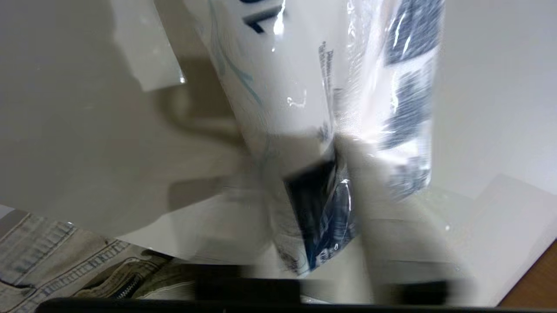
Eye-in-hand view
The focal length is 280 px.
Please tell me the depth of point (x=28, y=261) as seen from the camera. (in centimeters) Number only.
27.6
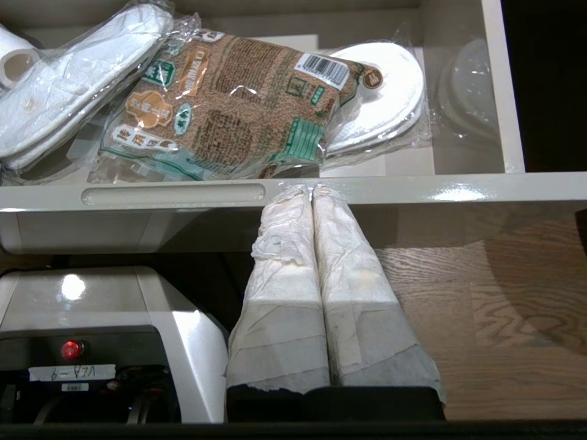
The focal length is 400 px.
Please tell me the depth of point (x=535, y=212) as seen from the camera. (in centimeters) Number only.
27.4
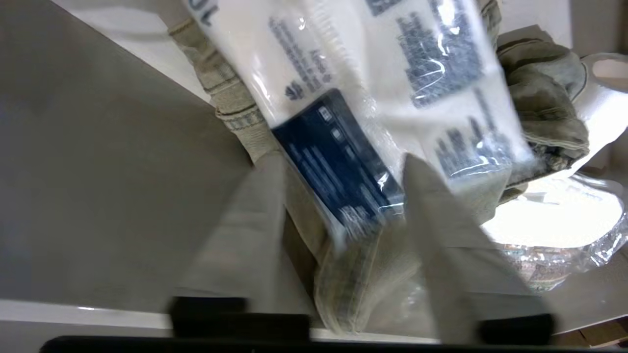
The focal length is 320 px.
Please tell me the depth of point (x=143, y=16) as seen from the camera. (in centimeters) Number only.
19.2
